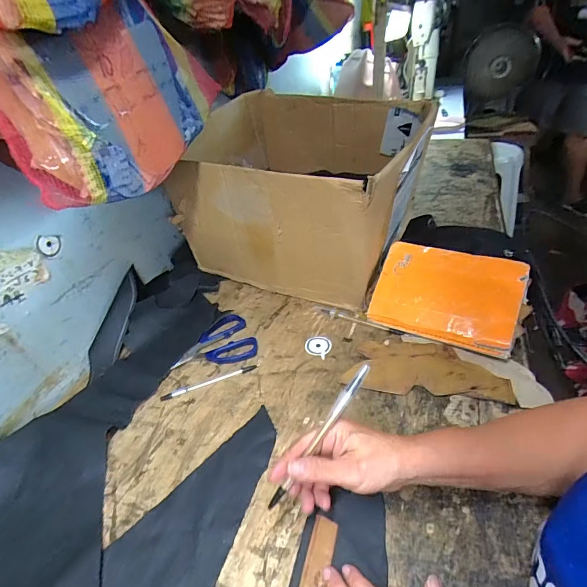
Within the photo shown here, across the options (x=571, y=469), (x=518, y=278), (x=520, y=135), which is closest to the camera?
(x=571, y=469)

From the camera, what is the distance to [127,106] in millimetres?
383

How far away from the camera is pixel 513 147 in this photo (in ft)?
5.187

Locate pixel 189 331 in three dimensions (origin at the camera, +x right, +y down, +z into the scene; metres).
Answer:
(-0.172, 0.062, 0.604)

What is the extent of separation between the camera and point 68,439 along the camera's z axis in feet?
1.491

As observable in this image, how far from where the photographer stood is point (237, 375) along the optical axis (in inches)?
20.65

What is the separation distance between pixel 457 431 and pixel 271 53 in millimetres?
775

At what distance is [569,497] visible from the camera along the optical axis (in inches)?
10.10

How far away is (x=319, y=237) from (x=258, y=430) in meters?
0.274

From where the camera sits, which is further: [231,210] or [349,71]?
[349,71]

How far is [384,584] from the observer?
31.5 centimetres

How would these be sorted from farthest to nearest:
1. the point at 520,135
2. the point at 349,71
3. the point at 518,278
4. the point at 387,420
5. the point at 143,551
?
1. the point at 520,135
2. the point at 349,71
3. the point at 518,278
4. the point at 387,420
5. the point at 143,551

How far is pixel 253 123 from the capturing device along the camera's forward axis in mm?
765

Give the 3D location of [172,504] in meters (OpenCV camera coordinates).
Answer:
(-0.129, 0.225, 0.390)

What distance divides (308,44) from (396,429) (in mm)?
750

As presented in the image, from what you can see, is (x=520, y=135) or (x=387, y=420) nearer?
(x=387, y=420)

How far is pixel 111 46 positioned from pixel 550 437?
559mm

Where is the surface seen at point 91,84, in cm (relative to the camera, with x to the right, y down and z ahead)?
(-19.1, -19.8, 34.8)

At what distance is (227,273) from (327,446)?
439 millimetres

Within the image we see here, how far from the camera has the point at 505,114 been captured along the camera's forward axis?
6.921 ft

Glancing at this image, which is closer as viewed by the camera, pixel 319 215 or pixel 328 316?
pixel 319 215

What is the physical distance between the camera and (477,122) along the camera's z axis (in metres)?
1.953

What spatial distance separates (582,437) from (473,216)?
1.995 feet
